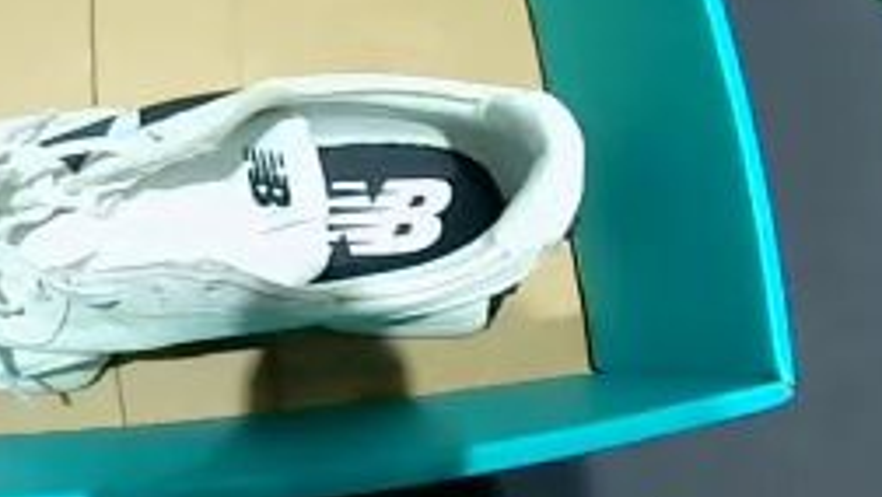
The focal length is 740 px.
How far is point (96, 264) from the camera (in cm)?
22.2
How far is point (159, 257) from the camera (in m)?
0.223
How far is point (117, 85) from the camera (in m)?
0.312
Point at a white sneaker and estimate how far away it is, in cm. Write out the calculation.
Location: (22, 250)
Edge pixels: (195, 99), (211, 336)
Apparent size = sqrt((211 - 195)^2 + (336 - 99)^2) = 238 px
Real size ≈ 7.4 cm
Depth = focal length * real size / apparent size = 740 * 7.4 / 238 = 23.0 cm
